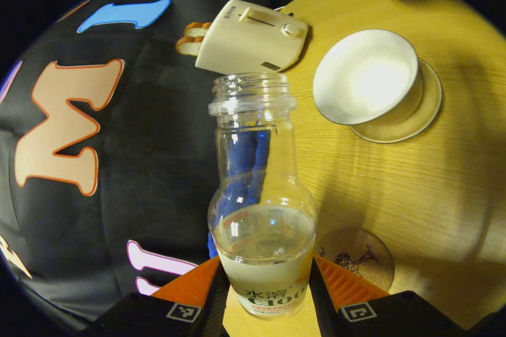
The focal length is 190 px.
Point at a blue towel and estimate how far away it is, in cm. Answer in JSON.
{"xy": [249, 151], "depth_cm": 8.4}
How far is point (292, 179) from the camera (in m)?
0.096
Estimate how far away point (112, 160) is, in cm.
34.2
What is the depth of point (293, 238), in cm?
9.2
